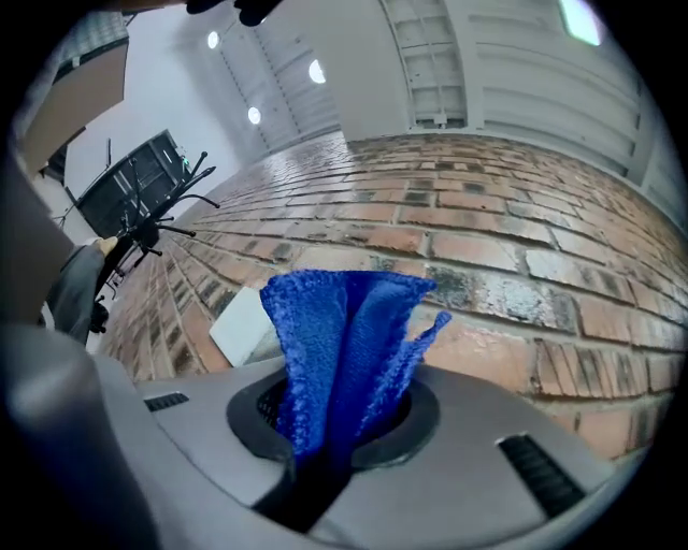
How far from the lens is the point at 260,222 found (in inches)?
15.39

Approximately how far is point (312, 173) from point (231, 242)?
0.39 meters

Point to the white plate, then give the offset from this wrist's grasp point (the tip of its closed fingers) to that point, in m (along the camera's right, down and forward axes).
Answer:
[242, 322], offset (-0.121, 0.011, 0.074)

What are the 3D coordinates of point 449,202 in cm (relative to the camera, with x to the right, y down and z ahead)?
(17.5, -11.6, 22.8)

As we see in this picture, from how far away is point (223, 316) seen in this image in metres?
0.20

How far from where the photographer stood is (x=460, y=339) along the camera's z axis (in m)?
0.11

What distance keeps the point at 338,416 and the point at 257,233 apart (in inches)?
15.31

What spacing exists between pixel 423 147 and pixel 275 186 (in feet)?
1.95

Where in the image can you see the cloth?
(334, 333)

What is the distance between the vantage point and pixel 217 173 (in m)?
3.39

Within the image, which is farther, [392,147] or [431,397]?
[392,147]

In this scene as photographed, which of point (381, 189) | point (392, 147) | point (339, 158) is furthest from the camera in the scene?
point (339, 158)

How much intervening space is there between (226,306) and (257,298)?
77 millimetres

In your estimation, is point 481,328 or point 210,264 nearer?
point 481,328

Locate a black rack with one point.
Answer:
(143, 231)

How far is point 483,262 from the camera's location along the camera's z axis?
0.484 ft

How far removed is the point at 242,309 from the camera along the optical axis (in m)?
0.19

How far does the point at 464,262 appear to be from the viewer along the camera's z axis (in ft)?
0.51

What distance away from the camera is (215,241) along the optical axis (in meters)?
0.43

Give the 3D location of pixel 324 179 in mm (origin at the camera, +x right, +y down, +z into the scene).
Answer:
(-61, -287, 462)
